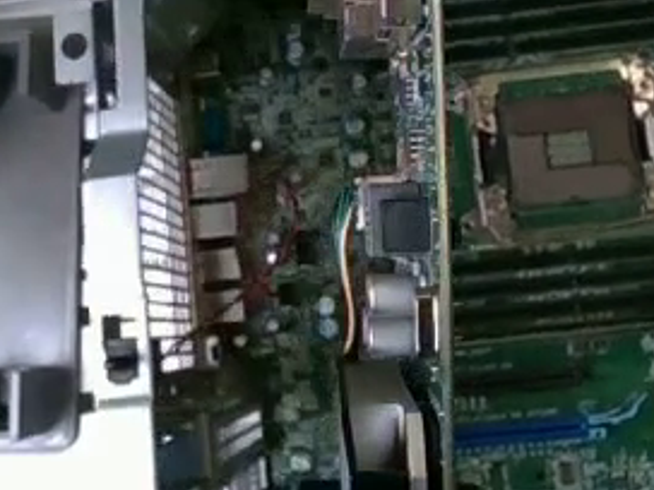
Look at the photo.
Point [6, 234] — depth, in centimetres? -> I'd say 44.7 centimetres.
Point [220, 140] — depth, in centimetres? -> I'd say 42.1 centimetres.
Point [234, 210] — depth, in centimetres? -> I'd say 39.8 centimetres.
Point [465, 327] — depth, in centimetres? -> I'd say 40.7 centimetres.
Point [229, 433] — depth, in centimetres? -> I'd say 34.1 centimetres.
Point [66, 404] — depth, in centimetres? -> I'd say 43.9 centimetres.
